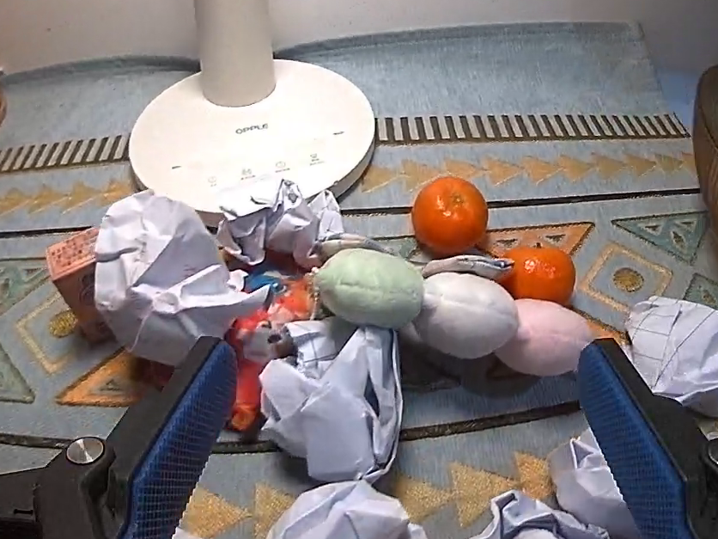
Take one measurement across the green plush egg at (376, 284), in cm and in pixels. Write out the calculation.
True span ~ 4.1 cm
Opposite edges: (310, 276), (423, 291)
Span in the image = sqrt((423 - 310)**2 + (291 - 276)**2) = 114 px
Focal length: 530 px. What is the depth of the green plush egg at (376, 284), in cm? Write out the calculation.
Depth = focal length * true span / span in the image = 530 * 4.1 / 114 = 19.1 cm
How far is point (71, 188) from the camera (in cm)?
29.3
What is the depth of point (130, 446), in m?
0.072
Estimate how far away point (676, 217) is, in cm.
31.6
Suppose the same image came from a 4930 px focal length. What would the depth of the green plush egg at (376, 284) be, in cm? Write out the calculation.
Depth = focal length * true span / span in the image = 4930 * 4.1 / 114 = 177.3 cm
